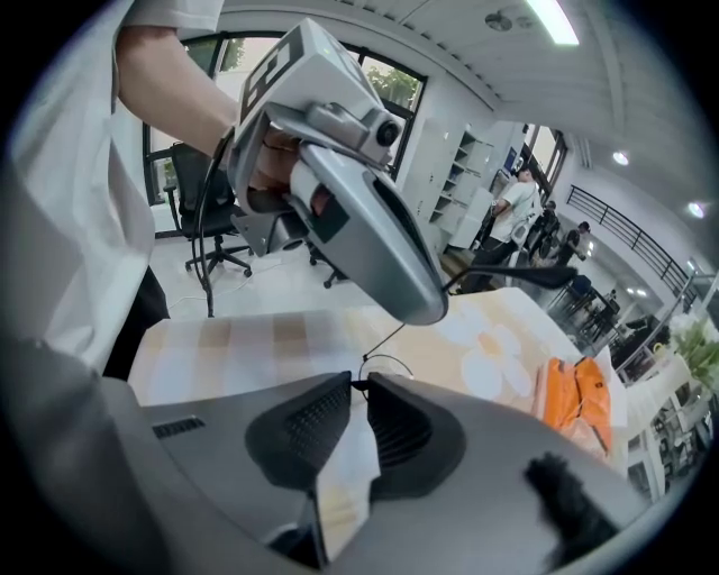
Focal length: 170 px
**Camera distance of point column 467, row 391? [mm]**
141 millimeters

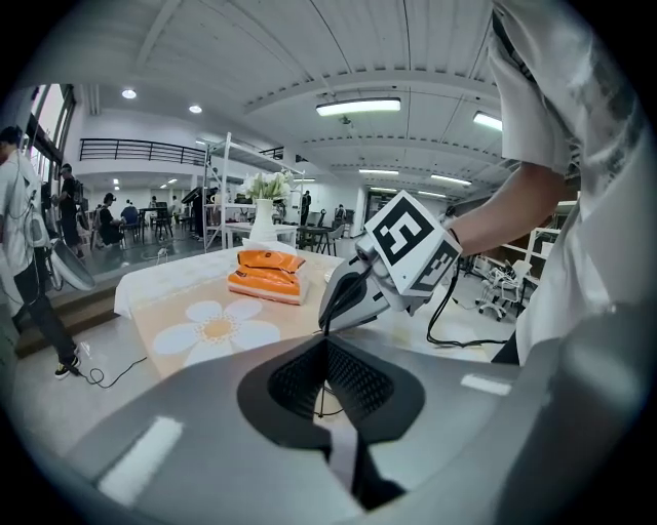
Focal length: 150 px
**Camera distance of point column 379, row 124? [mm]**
2403 millimeters

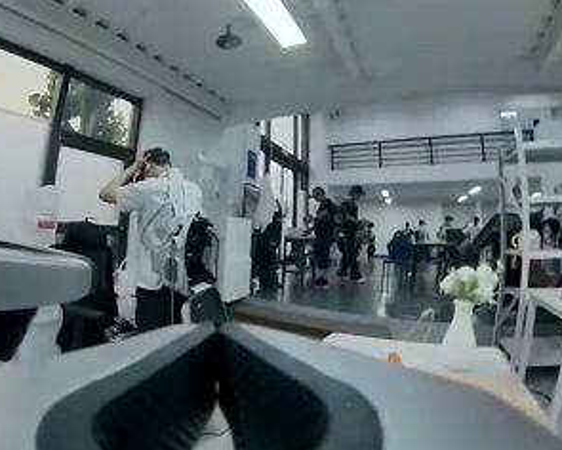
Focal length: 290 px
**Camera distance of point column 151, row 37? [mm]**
2091 millimeters

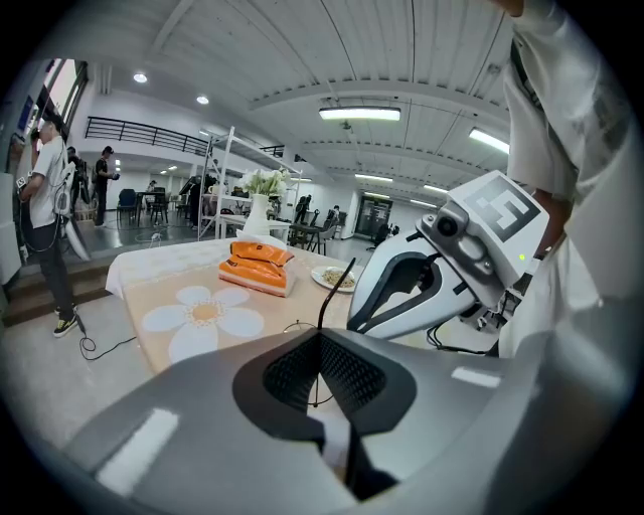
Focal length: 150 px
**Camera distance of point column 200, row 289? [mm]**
244 millimeters

